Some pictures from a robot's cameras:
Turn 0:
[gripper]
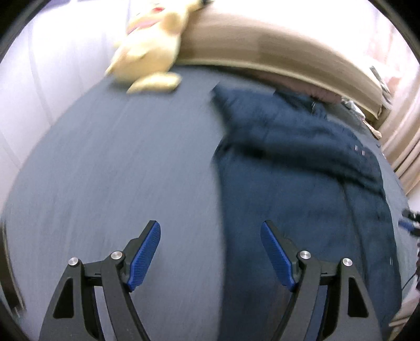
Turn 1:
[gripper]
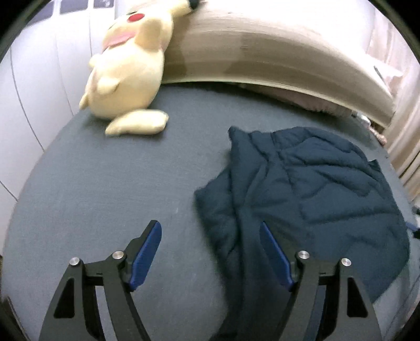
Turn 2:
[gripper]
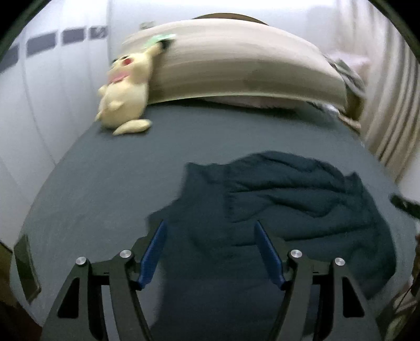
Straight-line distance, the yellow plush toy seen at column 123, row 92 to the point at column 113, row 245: 43.2 centimetres.
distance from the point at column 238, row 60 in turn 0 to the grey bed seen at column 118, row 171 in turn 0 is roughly 58.5 centimetres
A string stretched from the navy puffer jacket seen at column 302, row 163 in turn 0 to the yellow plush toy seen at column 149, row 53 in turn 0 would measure 44.4 centimetres.
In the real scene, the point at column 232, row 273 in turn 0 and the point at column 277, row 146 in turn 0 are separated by 17.0 centimetres, point to point.
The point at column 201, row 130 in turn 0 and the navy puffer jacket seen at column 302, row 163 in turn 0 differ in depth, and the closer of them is the navy puffer jacket seen at column 302, row 163 in turn 0.
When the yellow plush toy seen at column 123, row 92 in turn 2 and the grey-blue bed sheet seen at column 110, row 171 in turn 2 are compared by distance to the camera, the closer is the grey-blue bed sheet.
